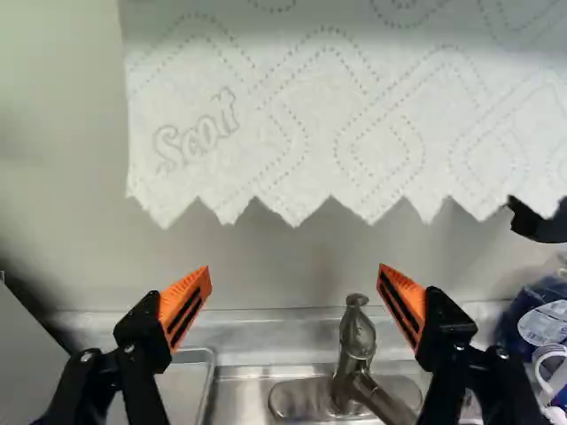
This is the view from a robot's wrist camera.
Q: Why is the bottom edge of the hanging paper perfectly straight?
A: It isn't straight; the bottom edge is zigzag.
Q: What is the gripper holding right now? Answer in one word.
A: Nothing
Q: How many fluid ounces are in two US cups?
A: 16 fluid ounces
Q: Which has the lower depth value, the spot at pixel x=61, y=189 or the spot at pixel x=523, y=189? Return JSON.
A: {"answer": "spot at pixel x=523, y=189"}
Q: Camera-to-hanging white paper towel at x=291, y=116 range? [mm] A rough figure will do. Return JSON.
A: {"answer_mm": 70}
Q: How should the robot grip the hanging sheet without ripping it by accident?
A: Pinch it gently, without sudden tugs.
